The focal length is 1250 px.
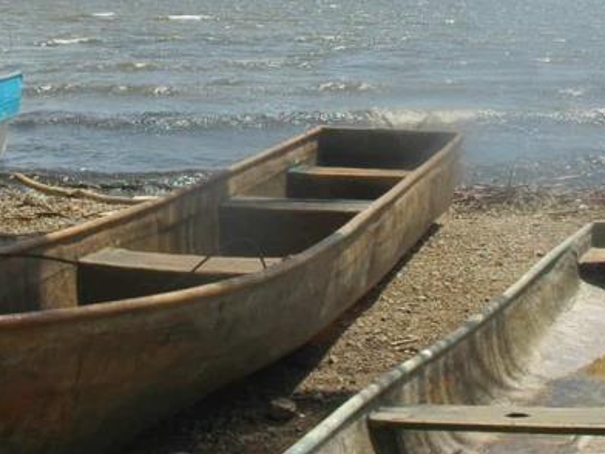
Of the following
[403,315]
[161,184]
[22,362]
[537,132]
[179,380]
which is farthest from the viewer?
[537,132]

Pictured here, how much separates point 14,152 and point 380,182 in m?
8.86

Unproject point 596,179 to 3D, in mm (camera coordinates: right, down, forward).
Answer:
(3538, -570, 15306)

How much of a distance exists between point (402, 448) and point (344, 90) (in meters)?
20.9

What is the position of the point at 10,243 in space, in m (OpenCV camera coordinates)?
(-1.45, 0.08, 6.09)

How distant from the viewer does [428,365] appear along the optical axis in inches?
212

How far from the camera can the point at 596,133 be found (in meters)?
19.7

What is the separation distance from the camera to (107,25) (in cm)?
4970

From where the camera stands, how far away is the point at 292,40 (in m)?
40.7

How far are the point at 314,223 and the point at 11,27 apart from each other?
41.5 metres

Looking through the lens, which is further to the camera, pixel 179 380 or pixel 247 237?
pixel 247 237

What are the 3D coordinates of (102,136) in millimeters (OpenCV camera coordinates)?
(-3021, -1365, 18672)

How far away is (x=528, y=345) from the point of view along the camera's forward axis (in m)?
6.69

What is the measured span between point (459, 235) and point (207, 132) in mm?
9489

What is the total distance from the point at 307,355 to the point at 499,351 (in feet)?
4.14

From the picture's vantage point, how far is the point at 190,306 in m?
5.25

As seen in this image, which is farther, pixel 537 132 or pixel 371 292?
pixel 537 132

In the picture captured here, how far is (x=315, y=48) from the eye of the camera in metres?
37.2

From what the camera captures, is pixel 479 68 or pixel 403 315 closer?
pixel 403 315

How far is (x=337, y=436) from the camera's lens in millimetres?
4490

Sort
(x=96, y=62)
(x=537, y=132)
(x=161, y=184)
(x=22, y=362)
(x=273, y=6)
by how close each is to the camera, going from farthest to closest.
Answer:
1. (x=273, y=6)
2. (x=96, y=62)
3. (x=537, y=132)
4. (x=161, y=184)
5. (x=22, y=362)

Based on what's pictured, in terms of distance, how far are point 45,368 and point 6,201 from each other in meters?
7.66

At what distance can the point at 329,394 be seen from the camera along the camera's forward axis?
656cm
